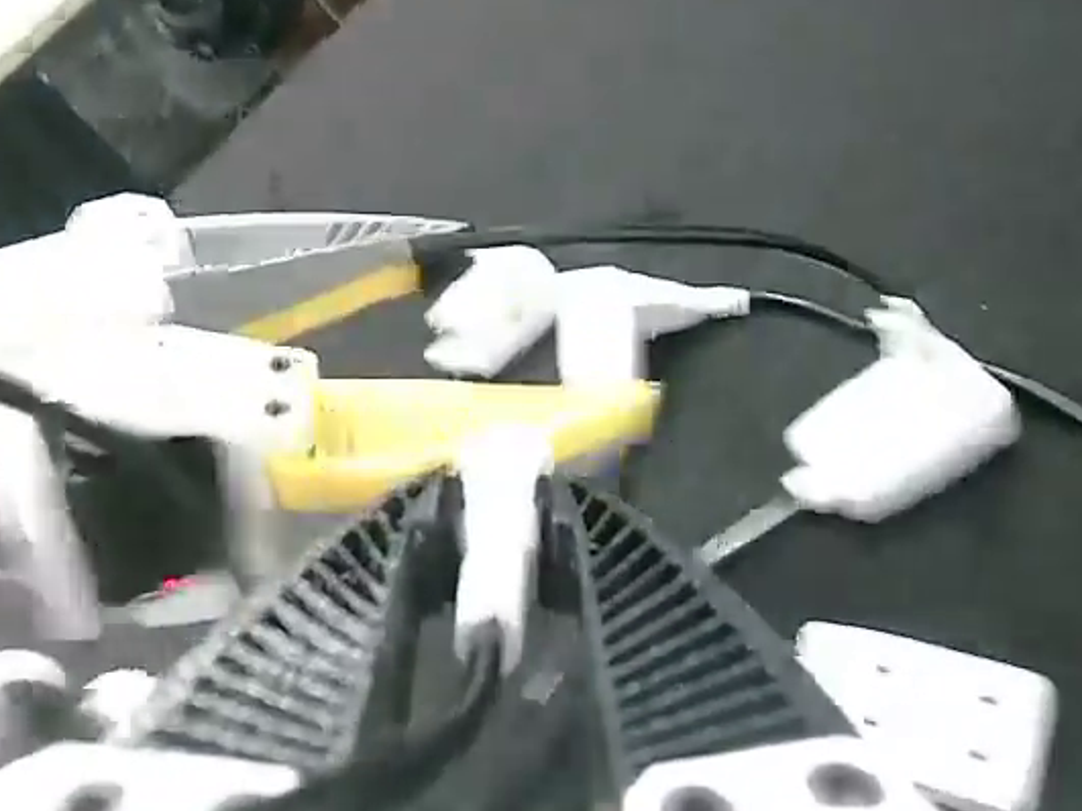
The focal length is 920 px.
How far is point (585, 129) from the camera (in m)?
0.397
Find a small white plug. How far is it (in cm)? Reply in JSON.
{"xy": [502, 467], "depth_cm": 12.3}
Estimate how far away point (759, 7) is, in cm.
38.7
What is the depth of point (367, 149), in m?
0.481
